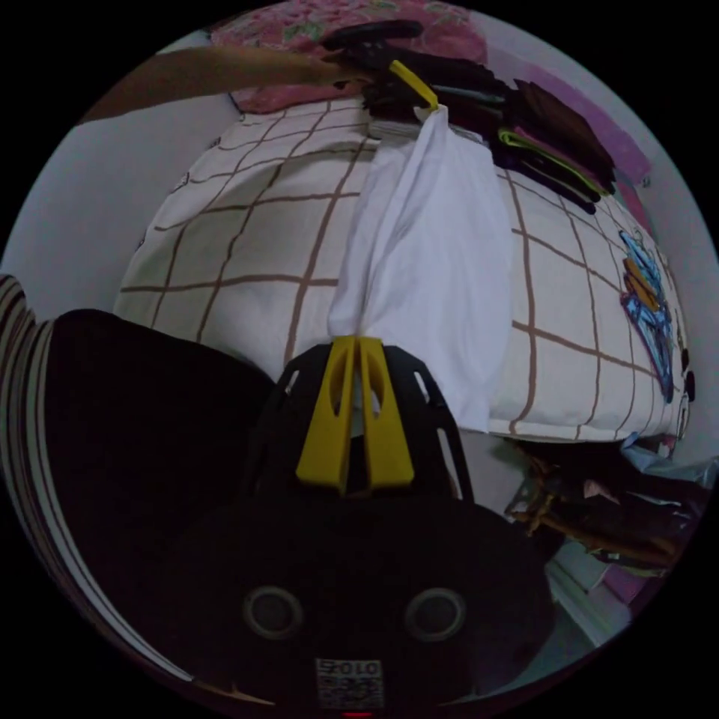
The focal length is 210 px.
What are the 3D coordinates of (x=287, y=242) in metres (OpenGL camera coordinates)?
(-0.175, 0.297, -0.431)

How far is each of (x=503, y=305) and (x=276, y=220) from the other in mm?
571

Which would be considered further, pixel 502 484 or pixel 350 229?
pixel 502 484

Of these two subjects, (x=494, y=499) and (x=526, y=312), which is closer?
(x=526, y=312)

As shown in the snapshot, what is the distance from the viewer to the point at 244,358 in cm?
41.0

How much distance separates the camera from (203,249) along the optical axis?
0.457 metres

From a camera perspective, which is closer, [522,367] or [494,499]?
[522,367]

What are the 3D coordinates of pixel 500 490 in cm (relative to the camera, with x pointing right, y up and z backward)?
(105.9, -92.8, -122.3)

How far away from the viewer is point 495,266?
34.8 cm

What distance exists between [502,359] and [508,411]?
115mm

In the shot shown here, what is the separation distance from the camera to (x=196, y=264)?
45.5cm

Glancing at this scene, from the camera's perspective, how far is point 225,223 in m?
0.459

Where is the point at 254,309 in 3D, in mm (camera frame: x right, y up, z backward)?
(-234, 127, -417)

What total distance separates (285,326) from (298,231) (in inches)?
9.61

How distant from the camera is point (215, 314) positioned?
0.430 metres

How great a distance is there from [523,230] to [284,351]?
0.661 meters

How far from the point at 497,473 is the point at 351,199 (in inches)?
70.37

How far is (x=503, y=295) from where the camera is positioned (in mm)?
348

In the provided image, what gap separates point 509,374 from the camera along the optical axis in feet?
1.187

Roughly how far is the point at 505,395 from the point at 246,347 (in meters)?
0.547

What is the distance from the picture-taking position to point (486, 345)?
339mm
